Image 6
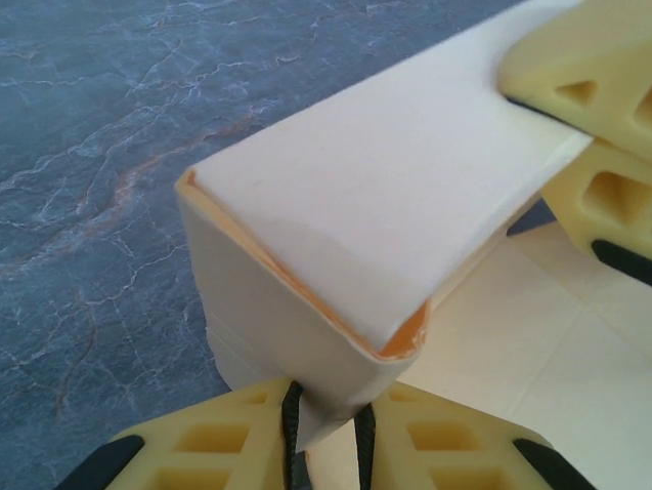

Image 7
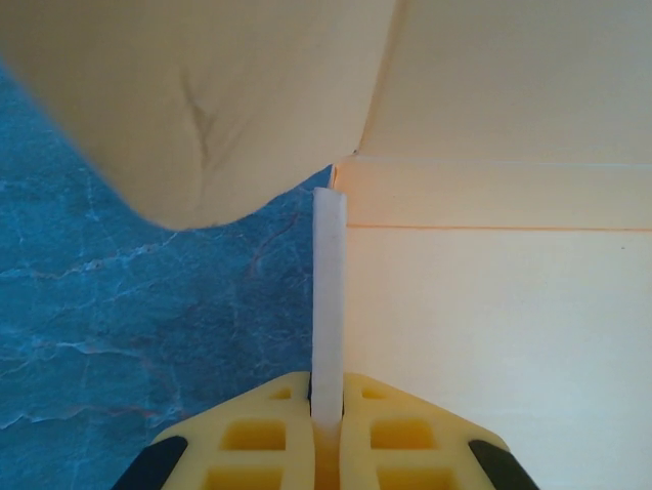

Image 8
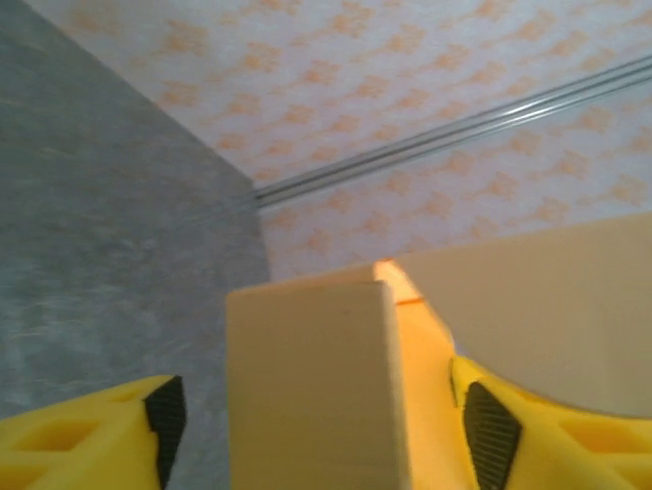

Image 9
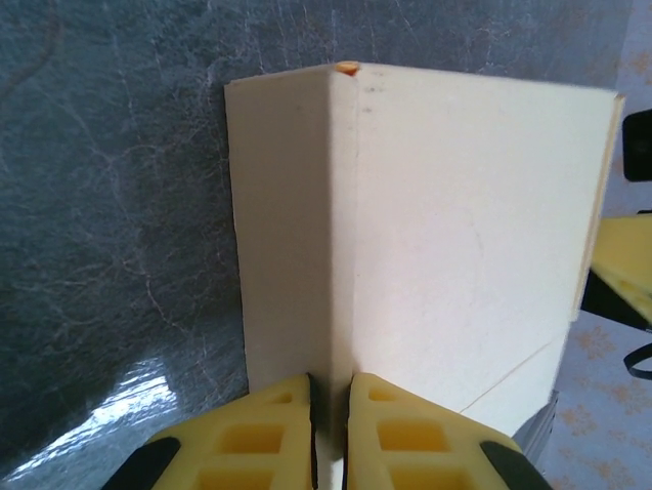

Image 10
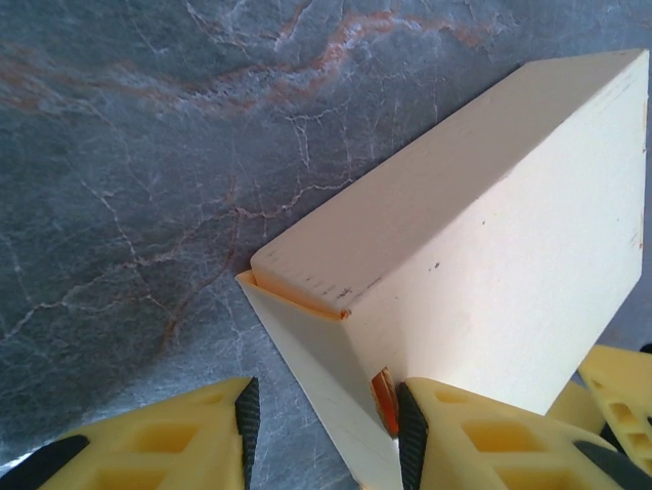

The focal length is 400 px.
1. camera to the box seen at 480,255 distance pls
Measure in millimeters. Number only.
101
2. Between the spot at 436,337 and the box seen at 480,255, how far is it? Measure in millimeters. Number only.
23
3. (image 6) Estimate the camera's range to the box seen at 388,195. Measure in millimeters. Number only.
67
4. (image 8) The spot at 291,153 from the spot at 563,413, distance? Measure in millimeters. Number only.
728
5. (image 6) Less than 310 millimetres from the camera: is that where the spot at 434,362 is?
yes
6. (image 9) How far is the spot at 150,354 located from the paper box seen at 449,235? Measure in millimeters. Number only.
82
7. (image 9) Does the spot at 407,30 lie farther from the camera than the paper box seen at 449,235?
yes
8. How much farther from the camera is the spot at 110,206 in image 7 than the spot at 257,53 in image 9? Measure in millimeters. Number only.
33
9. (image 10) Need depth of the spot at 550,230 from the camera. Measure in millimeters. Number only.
120
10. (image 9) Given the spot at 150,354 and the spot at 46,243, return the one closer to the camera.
spot at 46,243
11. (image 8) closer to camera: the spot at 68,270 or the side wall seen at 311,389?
side wall seen at 311,389
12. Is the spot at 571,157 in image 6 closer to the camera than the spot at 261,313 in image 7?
yes
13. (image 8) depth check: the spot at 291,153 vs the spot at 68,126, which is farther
spot at 291,153
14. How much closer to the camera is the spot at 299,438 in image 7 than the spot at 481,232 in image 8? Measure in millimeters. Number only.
674
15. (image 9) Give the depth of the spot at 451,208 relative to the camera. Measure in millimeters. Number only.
107
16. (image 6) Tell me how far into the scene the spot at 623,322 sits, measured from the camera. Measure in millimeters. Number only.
195
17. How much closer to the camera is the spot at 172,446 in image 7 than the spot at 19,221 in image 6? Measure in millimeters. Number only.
93
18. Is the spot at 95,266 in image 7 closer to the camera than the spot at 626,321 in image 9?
yes
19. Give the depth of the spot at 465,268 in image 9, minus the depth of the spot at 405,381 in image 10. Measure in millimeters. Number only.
33
